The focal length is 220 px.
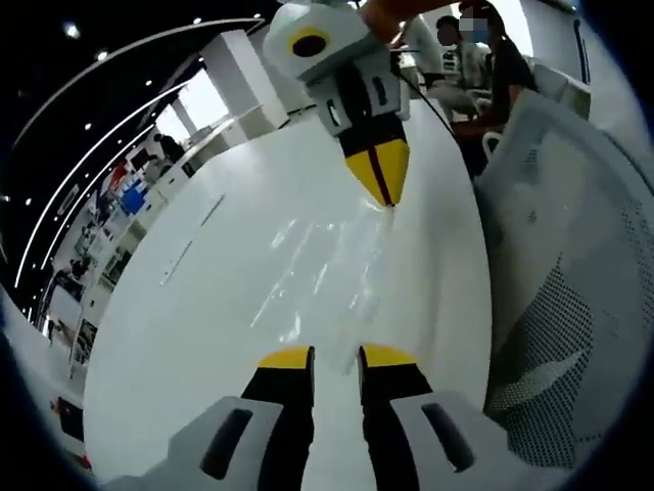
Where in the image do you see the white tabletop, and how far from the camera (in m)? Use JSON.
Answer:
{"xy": [204, 307], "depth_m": 0.293}

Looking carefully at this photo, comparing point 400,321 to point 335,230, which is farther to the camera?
point 335,230

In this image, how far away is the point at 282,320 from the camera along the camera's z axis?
9.18 inches

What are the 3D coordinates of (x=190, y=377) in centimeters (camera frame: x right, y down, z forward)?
(-20.2, 18.6, 21.5)

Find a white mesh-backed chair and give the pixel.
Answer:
(572, 307)

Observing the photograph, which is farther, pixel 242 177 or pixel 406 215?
pixel 242 177

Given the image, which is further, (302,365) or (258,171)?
(258,171)

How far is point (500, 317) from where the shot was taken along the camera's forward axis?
155mm

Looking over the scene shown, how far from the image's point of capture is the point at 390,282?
216 mm

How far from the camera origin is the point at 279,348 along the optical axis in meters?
0.212

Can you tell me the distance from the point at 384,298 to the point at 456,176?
21.9 centimetres

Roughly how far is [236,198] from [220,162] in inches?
22.28

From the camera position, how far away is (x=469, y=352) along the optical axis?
14.3cm

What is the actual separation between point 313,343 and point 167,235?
0.673 m

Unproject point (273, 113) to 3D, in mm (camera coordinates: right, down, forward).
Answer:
(-1236, -2775, 3757)

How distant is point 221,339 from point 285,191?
0.962 feet

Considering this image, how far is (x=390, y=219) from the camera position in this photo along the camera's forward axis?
0.888ft

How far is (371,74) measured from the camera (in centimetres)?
12.5

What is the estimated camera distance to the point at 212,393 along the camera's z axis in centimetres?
19.4
